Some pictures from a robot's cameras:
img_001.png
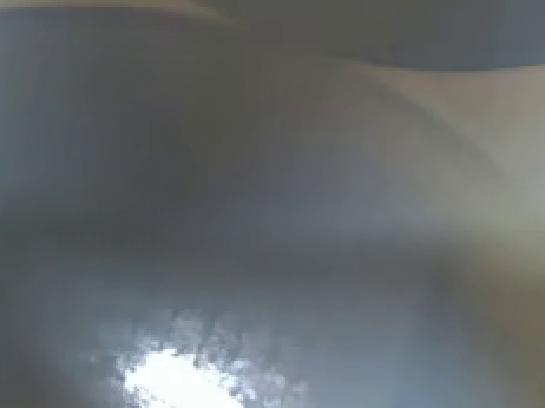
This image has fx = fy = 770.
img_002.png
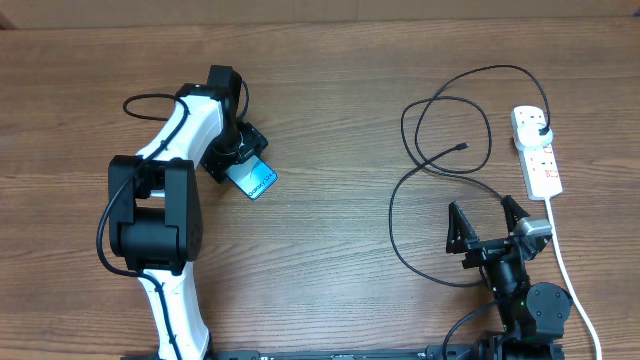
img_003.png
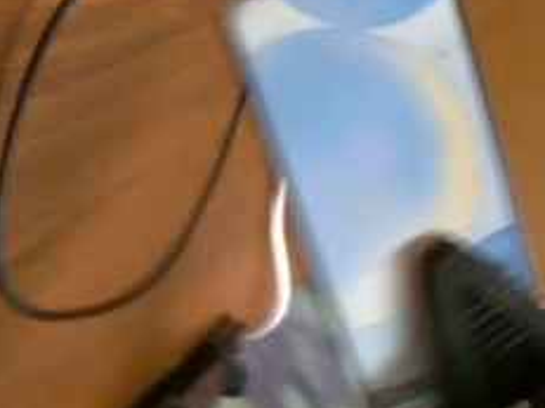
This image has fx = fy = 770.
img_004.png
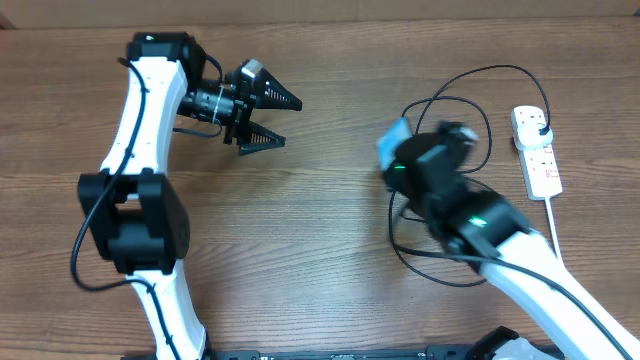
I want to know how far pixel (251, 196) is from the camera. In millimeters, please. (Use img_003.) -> 659 mm
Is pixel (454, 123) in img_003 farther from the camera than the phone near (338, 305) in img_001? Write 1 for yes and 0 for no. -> 1
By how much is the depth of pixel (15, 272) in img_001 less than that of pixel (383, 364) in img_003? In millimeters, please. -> 183 mm
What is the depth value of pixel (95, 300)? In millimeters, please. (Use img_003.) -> 489 mm
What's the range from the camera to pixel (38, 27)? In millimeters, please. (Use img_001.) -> 69 mm
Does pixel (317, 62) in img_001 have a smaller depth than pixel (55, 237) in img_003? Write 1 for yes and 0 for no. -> 1
